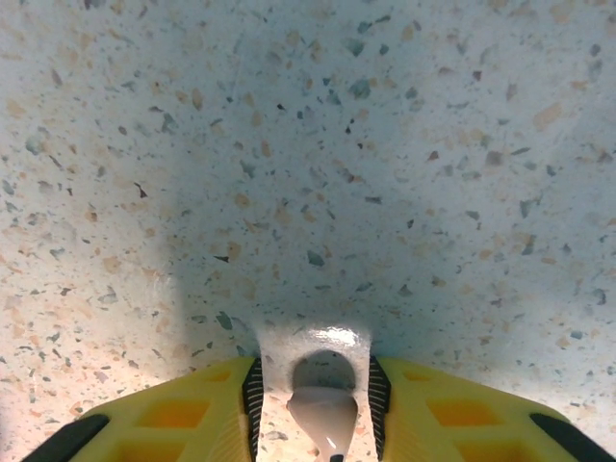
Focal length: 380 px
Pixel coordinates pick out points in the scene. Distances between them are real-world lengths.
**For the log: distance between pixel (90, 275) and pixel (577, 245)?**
Best guess: 106 mm.

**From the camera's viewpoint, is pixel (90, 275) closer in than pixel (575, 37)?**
Nope

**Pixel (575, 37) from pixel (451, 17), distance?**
About 21 mm, straight-line.

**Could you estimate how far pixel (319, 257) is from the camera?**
It's about 81 mm away.

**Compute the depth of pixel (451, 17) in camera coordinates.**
Its depth is about 63 mm.

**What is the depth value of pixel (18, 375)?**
It's about 96 mm away.

